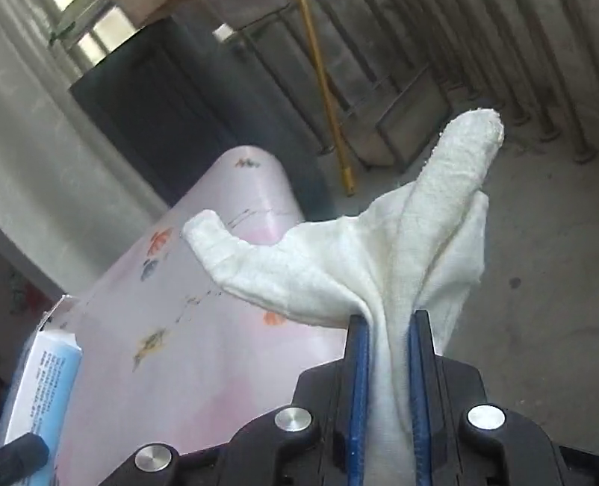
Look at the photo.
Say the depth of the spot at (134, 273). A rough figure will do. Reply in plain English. Roughly 707 millimetres from the viewpoint.
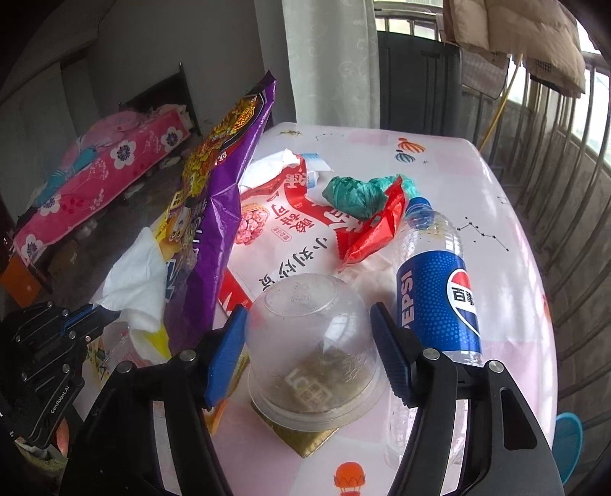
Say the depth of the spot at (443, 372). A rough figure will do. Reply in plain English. Roughly 61 millimetres from the viewpoint.
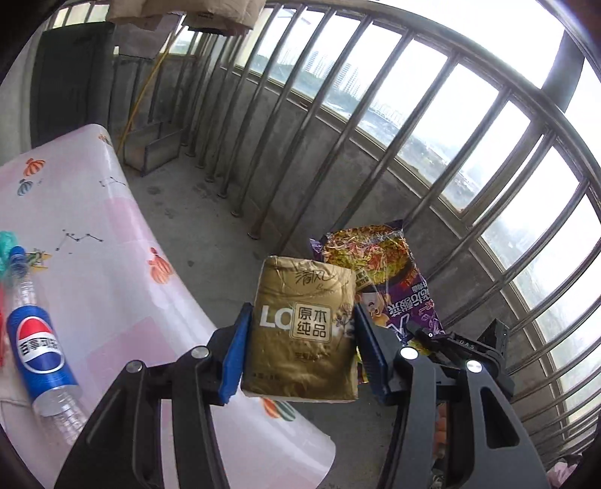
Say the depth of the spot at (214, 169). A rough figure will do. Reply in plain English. Roughly 1120 millimetres from the viewpoint.
